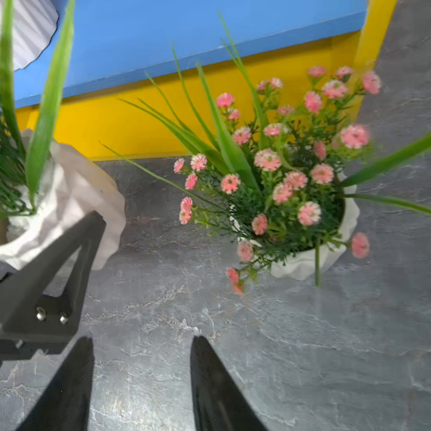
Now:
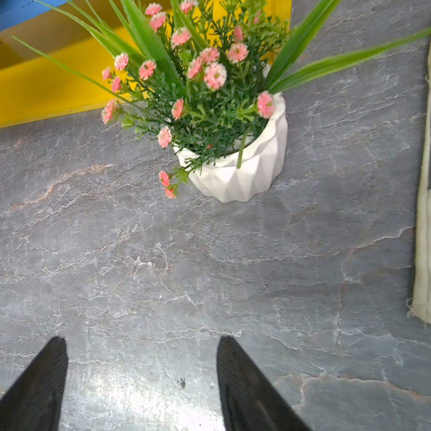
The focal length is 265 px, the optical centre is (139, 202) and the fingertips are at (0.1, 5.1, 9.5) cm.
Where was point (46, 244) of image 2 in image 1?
[89, 290]
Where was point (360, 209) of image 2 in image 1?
[430, 309]
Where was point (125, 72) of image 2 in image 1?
[202, 175]
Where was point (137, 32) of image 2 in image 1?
[224, 148]
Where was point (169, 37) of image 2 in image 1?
[253, 154]
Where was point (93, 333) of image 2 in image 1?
[135, 392]
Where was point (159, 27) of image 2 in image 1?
[243, 143]
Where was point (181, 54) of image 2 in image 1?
[264, 173]
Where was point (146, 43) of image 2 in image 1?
[231, 160]
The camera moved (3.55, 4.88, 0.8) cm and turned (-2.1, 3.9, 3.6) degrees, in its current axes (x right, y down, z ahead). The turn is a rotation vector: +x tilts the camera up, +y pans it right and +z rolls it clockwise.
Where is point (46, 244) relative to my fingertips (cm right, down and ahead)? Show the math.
In image 1: (89, 290)
Lens distortion: small, but non-square pixels can throw off triangulation
Depth ~ 33.2 cm
Right of the camera ~ -11.6 cm
Down from the camera ~ 4.9 cm
Offset = (right, down, depth) - fingertips = (-11.6, 4.9, 33.2) - (0.1, 5.1, 9.5) = (-11.7, -0.2, 23.7) cm
If I closed now, would that point be between the fingertips? no
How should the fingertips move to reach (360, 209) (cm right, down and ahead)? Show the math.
In image 1: (430, 309)
Lens distortion: small, but non-square pixels can throw off triangulation
Depth ~ 20.7 cm
Right of the camera = (x - centre x) * depth / focal length = (360 - 139) * 20.7 / 265 = 17.3 cm
Down from the camera = (y - centre y) * depth / focal length = (209 - 202) * 20.7 / 265 = 0.5 cm
Offset = (right, down, depth) - fingertips = (17.3, 0.5, 20.7) - (0.1, 5.1, 9.5) = (17.2, -4.6, 11.2) cm
If I closed now, would that point be between the fingertips? no
